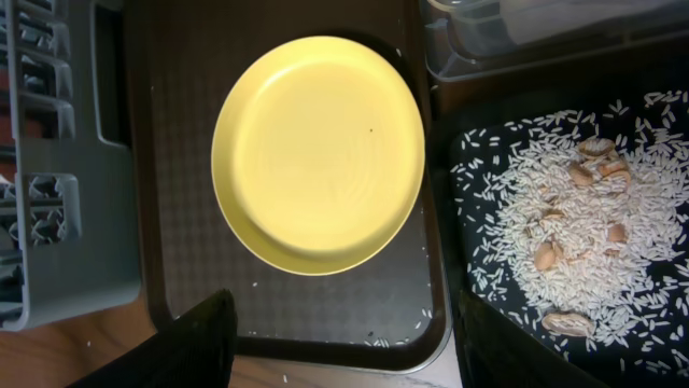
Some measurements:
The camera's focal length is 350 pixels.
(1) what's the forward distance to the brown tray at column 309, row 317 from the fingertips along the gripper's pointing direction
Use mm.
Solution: 152
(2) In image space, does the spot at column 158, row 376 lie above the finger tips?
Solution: No
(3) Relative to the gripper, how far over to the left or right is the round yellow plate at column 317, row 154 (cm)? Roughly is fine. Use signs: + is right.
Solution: -2
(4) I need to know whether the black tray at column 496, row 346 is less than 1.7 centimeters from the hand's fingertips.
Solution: No
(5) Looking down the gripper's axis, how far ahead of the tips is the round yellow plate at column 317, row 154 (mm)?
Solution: 204
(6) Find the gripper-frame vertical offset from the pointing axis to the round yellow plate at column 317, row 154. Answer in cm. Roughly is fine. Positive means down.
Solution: 2
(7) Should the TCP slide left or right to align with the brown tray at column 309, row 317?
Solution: left
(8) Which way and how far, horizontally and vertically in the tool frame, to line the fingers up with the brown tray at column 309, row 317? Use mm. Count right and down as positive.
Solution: [-28, 147]
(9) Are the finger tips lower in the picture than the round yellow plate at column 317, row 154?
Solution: Yes
